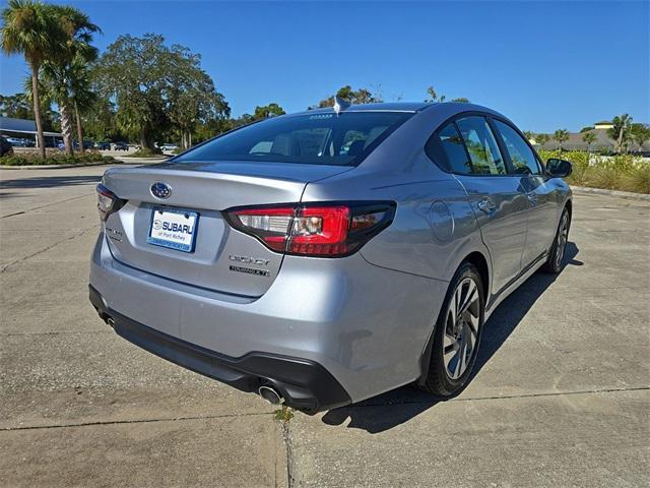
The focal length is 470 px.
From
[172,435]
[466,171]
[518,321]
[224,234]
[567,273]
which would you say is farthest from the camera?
[567,273]

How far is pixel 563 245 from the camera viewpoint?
5.26 meters

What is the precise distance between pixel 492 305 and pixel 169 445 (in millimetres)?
2089

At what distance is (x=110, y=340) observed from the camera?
333cm

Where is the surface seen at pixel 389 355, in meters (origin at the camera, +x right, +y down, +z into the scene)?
(0.27, 0.47, 1.99)

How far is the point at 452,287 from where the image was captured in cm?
236

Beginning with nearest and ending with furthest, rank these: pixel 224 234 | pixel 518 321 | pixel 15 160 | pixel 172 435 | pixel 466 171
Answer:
pixel 224 234 < pixel 172 435 < pixel 466 171 < pixel 518 321 < pixel 15 160

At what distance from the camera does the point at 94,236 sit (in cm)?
671

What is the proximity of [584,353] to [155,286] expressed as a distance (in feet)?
9.31

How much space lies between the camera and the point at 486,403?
8.59ft

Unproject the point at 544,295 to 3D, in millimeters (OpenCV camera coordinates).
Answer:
(2065, 482, 4453)

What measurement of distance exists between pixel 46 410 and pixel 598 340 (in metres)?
3.62

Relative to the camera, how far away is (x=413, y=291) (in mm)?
2057

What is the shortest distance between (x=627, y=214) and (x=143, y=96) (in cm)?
4464

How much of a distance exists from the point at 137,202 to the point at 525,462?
218 cm

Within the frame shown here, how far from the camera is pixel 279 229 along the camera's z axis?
1790 mm

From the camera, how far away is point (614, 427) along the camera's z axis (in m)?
2.41

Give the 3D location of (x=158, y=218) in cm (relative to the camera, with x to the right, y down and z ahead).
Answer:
(-77, -12, 219)

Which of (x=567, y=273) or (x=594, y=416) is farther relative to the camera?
(x=567, y=273)

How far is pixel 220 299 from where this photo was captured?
1.93m

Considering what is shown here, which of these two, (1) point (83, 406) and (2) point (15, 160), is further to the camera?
(2) point (15, 160)

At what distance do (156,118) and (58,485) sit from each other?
49.6 metres

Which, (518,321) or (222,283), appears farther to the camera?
(518,321)
